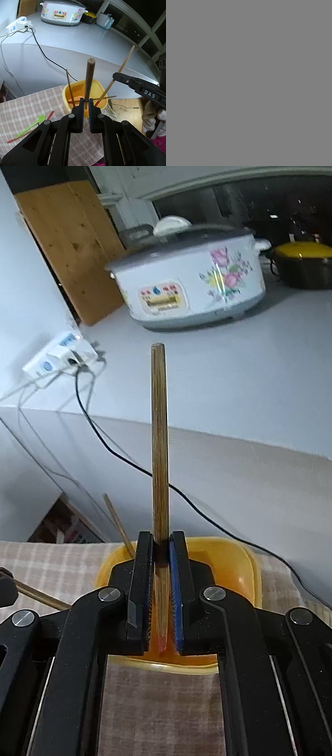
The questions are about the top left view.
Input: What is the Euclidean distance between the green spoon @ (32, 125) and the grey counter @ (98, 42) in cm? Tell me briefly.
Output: Just about 49.6 cm.
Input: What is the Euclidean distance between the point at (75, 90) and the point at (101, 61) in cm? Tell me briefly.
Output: Just about 15.9 cm.
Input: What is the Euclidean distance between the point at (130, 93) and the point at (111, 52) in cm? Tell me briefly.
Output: Just about 57.4 cm.
